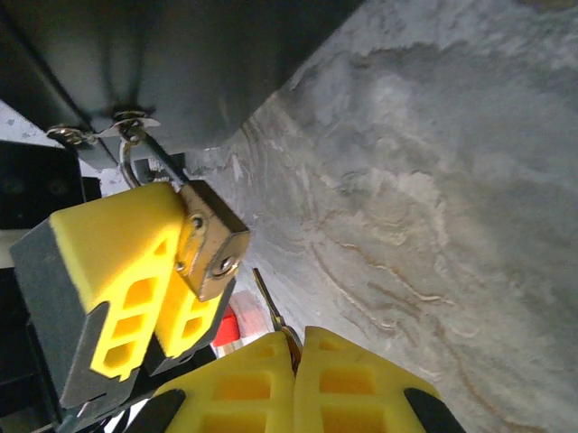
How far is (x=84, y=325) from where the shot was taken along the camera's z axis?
0.099m

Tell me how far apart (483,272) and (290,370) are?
42 millimetres

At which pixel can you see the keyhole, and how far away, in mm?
(223, 265), 108 mm

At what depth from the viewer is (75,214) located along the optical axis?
0.108 m

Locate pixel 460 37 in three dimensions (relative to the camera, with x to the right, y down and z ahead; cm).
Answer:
(2.9, -3.1, 6.0)

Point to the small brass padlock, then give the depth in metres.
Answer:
(209, 243), 0.103 metres

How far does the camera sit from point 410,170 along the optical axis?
0.080m

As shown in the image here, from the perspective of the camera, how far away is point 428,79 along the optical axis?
0.069 meters

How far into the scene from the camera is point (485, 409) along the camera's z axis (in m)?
0.074

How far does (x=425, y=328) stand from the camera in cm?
8.7

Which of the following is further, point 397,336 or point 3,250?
point 3,250

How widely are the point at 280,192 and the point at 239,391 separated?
103 mm

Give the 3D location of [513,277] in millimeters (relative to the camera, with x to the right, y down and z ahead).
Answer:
(39, 11, 61)

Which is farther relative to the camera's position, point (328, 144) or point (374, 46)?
point (328, 144)

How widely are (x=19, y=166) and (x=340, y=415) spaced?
173 mm

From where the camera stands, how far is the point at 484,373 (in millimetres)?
73

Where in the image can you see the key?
[268,301]

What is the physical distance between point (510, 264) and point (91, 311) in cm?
10.3

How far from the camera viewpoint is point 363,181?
98mm
